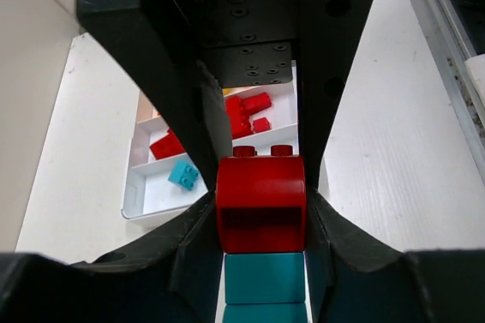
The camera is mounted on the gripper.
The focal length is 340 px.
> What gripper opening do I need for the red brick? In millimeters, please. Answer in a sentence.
The real-world width of the red brick is close to 32 mm.
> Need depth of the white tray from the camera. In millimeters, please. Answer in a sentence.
The distance between the lens and the white tray is 486 mm.
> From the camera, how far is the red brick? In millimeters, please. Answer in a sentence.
From the viewpoint of this photo, the red brick is 120 mm away.
